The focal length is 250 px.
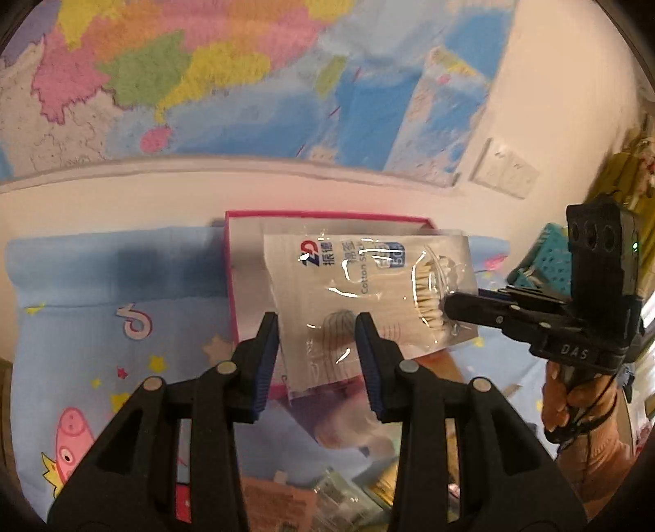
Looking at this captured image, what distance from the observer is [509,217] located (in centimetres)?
48.2

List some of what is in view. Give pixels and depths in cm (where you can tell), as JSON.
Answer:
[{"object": "teal block", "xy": [549, 258]}, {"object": "pink-rimmed open box", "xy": [246, 229], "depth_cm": 26.7}, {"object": "blue cartoon-print cloth", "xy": [102, 327]}, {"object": "wall map", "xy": [205, 82], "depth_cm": 17.5}]

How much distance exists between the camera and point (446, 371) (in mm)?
235

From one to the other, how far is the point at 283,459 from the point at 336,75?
0.380m

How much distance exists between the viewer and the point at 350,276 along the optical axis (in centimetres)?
13.0

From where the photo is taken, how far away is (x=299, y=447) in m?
0.196

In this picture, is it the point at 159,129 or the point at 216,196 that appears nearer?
the point at 159,129

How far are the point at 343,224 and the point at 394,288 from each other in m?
0.181

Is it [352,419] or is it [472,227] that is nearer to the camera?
[352,419]

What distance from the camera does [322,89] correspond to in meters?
0.213

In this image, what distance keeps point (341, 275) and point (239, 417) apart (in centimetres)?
8.5

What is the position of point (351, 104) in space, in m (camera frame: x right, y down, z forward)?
(0.036, -0.165, 0.232)

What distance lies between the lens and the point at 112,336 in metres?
0.210

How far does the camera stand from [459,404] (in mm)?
60

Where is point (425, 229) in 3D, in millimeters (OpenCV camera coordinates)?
(160, -43, 351)

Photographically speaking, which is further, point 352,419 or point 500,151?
point 500,151

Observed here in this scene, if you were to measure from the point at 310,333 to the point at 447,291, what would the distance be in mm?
95

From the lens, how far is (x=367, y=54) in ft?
0.628
